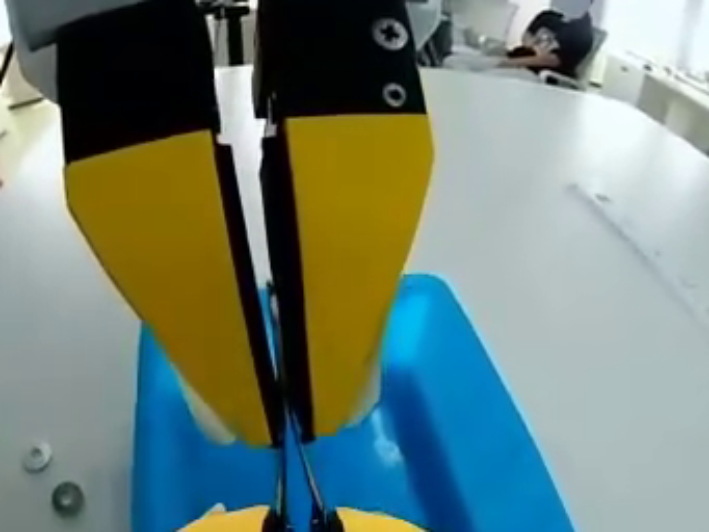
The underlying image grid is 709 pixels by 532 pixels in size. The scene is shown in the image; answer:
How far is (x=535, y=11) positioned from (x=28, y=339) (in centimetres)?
415.0

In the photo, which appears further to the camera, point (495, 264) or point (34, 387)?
point (495, 264)

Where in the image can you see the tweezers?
(285, 483)

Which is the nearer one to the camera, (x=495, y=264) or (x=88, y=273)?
(x=88, y=273)

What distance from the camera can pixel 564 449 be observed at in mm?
177

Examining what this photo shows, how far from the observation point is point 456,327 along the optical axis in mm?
166

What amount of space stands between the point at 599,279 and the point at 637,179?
0.922ft

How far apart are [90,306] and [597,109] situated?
89.5cm

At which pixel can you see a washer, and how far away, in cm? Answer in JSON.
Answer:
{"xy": [36, 460], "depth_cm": 14.1}

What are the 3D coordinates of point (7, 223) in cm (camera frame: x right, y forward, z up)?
(-28.8, 28.4, 4.5)

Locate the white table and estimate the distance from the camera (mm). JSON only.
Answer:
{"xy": [637, 431], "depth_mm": 186}

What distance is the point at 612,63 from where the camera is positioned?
2.58 metres

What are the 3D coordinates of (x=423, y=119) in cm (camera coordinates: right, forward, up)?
(1.0, 5.9, 2.1)

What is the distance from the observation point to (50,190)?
32.8 centimetres

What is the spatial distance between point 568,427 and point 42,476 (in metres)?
0.24

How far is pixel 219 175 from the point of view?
53 mm

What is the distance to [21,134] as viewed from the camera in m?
2.44

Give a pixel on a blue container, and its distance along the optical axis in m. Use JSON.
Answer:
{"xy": [470, 451], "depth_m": 0.148}

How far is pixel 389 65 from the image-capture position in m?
0.06

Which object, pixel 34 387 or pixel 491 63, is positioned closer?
pixel 34 387

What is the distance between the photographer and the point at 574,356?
0.23m
